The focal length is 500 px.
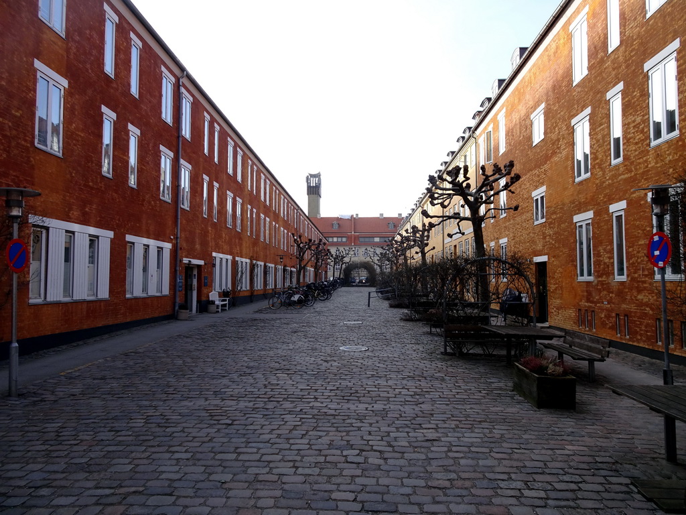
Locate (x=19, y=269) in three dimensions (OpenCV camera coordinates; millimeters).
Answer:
(-4703, 171, 7281)

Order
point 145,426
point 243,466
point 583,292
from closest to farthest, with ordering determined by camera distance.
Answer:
point 243,466 → point 145,426 → point 583,292

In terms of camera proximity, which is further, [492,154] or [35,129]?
[492,154]

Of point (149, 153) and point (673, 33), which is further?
point (149, 153)

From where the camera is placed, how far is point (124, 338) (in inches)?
565

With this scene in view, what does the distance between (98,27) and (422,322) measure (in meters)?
14.7

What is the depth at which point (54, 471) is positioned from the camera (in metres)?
4.44

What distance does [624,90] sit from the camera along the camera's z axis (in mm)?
12617

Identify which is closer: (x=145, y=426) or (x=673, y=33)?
(x=145, y=426)

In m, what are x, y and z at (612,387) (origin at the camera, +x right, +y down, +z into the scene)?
(2.56, 1.23, 4.74)

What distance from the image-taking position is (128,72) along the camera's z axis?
54.9ft

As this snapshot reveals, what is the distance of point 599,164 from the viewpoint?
13969 mm

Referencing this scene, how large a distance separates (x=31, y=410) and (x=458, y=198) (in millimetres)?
34236

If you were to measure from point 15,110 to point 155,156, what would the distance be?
8048 mm

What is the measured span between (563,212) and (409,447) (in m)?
13.8

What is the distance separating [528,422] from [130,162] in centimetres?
1526

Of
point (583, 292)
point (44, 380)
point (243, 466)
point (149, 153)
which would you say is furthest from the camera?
point (149, 153)

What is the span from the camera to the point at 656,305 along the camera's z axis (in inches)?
437

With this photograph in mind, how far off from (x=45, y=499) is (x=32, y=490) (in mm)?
263

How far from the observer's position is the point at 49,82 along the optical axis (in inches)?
479

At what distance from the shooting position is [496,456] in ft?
15.9

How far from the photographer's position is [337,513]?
3639 mm

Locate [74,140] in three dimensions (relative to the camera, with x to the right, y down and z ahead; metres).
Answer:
(-7.09, -3.09, 13.23)
